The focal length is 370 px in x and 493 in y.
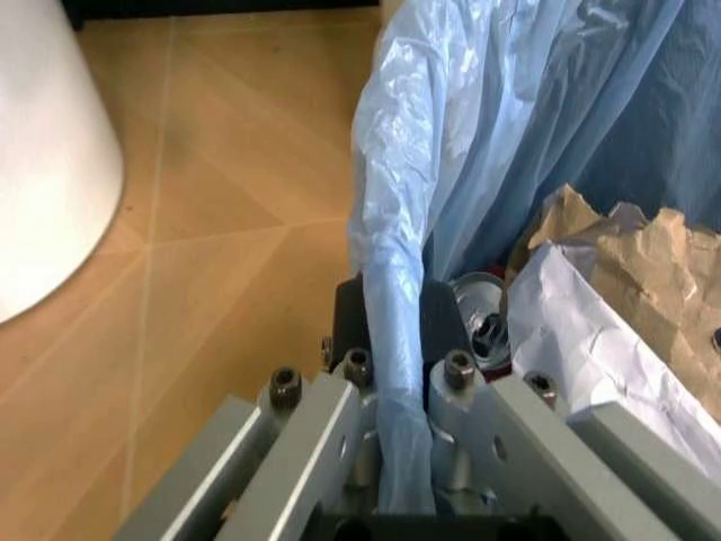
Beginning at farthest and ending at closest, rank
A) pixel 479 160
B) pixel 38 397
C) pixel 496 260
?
pixel 38 397, pixel 496 260, pixel 479 160

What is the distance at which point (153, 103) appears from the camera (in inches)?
24.93

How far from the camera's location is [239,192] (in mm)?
568

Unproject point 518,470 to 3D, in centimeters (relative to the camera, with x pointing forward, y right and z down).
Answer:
(7.4, 3.3, 3.0)

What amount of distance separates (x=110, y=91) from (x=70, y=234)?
0.931ft

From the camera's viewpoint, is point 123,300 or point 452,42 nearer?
point 452,42

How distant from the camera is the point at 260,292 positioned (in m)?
0.50

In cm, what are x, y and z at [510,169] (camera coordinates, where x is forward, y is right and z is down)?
(19.5, 8.3, -4.2)

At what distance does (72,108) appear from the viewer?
42.7 cm

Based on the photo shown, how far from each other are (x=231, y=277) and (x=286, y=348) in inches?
4.47

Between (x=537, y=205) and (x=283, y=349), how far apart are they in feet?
1.12

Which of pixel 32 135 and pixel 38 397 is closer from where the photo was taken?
pixel 32 135

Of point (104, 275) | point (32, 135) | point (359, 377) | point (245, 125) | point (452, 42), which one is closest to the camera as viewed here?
point (359, 377)

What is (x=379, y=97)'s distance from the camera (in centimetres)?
11.8

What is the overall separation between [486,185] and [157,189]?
0.53m

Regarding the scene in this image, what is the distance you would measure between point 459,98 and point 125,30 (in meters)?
0.81

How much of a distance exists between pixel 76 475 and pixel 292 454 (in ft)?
1.48

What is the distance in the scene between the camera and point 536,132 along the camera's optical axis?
186mm

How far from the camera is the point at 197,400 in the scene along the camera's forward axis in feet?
1.42

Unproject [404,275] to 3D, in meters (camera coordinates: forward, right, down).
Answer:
(0.101, 0.013, 0.000)

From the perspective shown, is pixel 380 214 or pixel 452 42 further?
pixel 452 42

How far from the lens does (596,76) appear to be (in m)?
0.17

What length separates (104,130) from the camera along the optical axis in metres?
0.50
